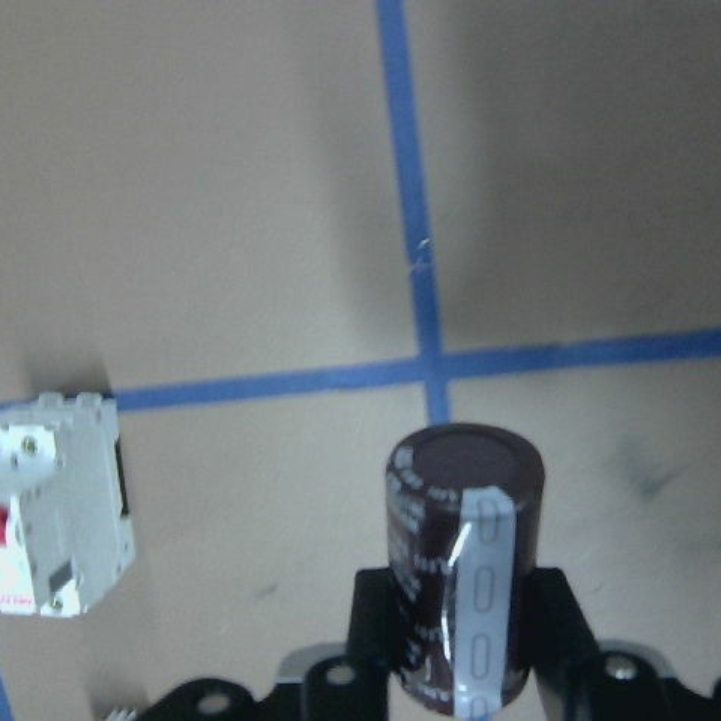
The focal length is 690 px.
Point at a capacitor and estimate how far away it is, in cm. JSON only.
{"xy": [464, 481], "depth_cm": 12.9}
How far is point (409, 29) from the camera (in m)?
0.228
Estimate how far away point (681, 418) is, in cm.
24.4
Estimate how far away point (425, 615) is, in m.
0.132
